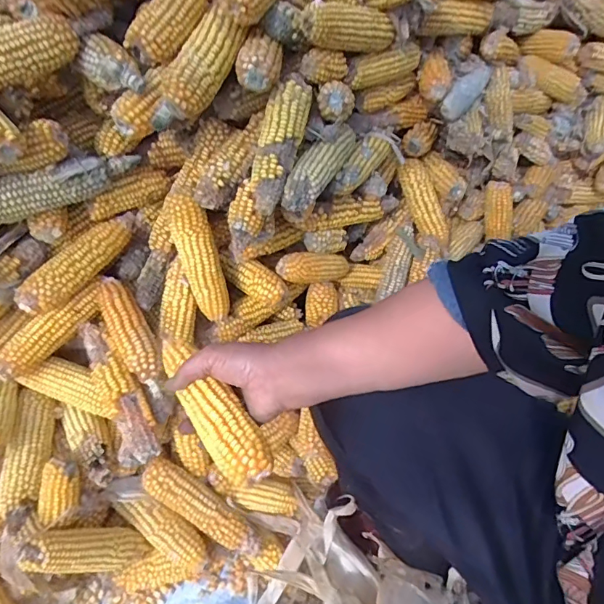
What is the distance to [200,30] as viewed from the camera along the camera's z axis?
48.9 cm

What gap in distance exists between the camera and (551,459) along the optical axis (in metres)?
0.387

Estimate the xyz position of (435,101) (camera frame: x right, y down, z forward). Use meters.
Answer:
(0.204, -0.307, 0.714)

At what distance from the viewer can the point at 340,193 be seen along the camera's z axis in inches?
25.78

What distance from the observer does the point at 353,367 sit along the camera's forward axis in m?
0.390

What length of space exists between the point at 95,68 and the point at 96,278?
257 mm

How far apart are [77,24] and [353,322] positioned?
413mm

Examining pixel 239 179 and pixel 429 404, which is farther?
pixel 239 179

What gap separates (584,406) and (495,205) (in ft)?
2.120

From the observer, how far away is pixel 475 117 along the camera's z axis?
75.7 cm

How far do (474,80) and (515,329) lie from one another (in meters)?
0.565

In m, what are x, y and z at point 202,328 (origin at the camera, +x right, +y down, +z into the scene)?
(-0.135, 0.036, 0.633)

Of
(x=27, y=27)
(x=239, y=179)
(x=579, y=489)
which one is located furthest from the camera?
(x=239, y=179)

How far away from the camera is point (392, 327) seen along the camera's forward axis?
36.7 centimetres

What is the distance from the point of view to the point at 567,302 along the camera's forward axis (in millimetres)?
286

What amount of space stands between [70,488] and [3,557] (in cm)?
8.9

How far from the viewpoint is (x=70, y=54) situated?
470 millimetres

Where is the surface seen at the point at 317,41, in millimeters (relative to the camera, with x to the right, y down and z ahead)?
(18, -296, 530)

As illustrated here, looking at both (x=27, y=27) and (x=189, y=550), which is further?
(x=189, y=550)

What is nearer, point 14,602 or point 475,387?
point 475,387

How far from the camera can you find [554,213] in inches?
38.37

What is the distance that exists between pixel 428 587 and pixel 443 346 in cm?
40.5

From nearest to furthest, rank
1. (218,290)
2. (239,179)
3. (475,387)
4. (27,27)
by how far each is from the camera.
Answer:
(475,387) → (27,27) → (239,179) → (218,290)
